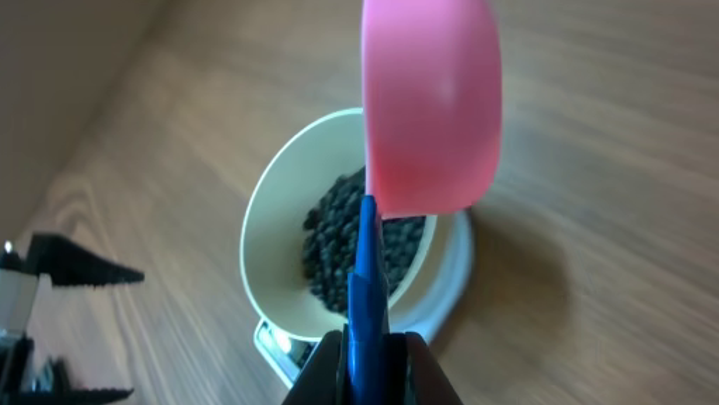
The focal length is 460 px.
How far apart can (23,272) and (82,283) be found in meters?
0.102

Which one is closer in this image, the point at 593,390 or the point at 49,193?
the point at 593,390

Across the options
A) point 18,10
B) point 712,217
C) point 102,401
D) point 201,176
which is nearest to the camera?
point 712,217

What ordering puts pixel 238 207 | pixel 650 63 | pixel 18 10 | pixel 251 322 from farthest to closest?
pixel 18 10
pixel 238 207
pixel 251 322
pixel 650 63

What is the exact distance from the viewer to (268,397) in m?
0.430

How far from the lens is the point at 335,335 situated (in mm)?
89

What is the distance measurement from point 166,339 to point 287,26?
0.428 metres

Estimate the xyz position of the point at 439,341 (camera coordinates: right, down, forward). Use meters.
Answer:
(0.062, 0.106, 0.352)

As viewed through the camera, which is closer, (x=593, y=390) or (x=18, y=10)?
(x=593, y=390)

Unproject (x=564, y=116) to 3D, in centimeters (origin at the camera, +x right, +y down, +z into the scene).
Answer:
(16.2, -6.8, 35.1)

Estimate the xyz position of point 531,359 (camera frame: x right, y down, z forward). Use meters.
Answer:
(0.118, 0.107, 0.310)

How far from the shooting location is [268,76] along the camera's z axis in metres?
0.605

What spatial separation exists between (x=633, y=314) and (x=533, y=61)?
8.58 inches

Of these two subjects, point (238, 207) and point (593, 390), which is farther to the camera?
point (238, 207)

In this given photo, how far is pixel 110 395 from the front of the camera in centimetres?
35.0

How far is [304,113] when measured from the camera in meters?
0.537

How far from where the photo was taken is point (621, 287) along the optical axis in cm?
29.2

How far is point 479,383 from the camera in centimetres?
32.6

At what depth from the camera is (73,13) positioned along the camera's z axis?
80.7 cm

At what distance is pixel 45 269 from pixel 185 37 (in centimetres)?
54.6

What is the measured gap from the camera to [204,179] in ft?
2.001

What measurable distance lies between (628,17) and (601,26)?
0.020 m

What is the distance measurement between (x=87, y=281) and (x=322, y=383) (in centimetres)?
39.7
